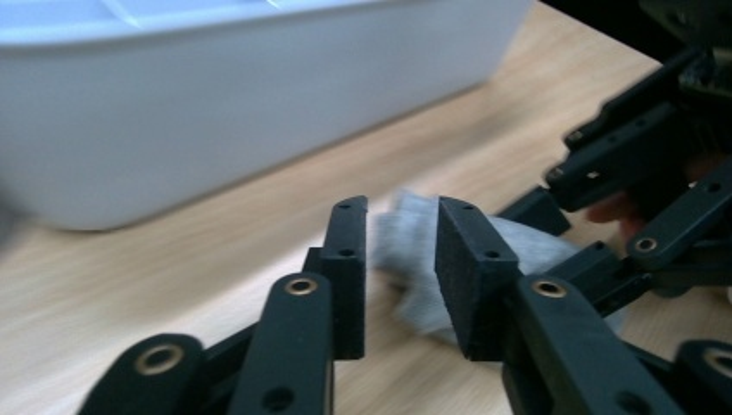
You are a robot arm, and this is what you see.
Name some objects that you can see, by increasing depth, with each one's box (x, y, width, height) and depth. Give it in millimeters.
- white plastic bin: [0, 0, 530, 230]; 111 mm
- gray cloth: [369, 192, 209, 150]; 146 mm

